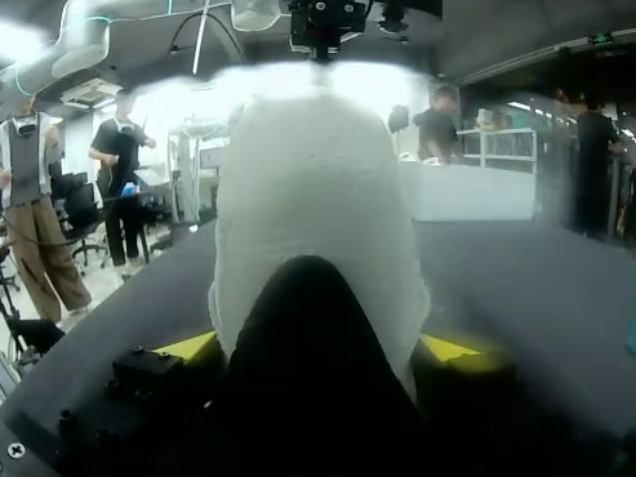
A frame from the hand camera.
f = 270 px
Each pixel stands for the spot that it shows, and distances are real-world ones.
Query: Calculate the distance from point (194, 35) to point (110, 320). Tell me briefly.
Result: Straight line: 4.65 metres.
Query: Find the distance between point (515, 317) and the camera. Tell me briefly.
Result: 0.15 metres or so.
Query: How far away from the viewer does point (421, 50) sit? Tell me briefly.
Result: 3.93 metres from the camera.
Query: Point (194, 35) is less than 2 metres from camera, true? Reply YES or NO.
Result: NO
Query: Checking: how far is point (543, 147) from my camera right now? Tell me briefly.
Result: 2.29 metres, roughly.
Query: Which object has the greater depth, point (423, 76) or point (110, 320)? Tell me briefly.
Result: Point (423, 76) is further away.
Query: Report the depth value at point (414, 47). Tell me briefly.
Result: Somewhere near 3.90 metres.
